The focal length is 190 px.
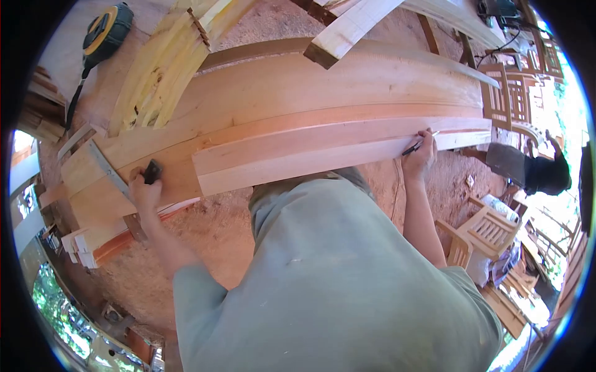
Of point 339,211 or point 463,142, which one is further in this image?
point 463,142

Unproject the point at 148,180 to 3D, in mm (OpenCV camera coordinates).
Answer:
(-411, -18, 385)

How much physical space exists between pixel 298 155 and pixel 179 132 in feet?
0.99

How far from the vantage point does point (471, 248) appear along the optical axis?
118.5 centimetres

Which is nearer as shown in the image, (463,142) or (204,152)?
(204,152)

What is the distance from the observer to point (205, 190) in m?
0.40

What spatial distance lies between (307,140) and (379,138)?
0.18 m

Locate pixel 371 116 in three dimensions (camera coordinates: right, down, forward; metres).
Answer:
(0.180, -0.189, 0.455)

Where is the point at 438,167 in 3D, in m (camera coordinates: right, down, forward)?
(1.344, -0.198, 1.537)

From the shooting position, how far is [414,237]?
36.1 cm

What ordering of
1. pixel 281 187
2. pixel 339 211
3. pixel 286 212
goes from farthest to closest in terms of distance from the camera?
pixel 281 187 > pixel 286 212 > pixel 339 211

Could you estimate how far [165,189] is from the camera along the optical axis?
0.42 meters

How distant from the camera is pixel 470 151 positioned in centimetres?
138.3

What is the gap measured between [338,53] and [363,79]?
22.8 centimetres

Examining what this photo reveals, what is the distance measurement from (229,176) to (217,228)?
1139mm

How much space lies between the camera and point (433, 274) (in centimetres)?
18.9

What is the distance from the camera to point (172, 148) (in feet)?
1.28

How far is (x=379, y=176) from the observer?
1453mm

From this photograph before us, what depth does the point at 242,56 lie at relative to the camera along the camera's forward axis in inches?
13.97

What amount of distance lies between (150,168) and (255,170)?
11.44 inches

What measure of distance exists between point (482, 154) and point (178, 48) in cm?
220.1

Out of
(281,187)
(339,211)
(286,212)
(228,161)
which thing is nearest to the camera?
(339,211)

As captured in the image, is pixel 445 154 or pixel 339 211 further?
pixel 445 154
